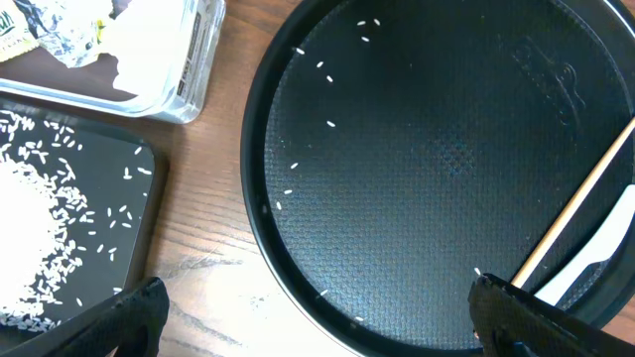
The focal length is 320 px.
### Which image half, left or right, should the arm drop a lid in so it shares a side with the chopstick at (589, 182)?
Right.

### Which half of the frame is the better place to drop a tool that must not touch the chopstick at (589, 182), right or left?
Left.

